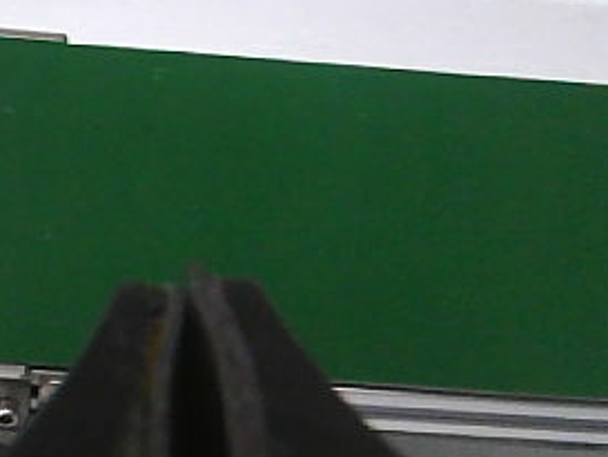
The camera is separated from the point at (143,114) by 40.1 cm.
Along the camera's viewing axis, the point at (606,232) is 40.5 cm out.
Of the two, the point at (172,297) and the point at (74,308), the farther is the point at (74,308).
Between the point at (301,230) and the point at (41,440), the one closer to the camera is the point at (41,440).
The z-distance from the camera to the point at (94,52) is 41.8 cm.
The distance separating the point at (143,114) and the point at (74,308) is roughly 9.3 cm.
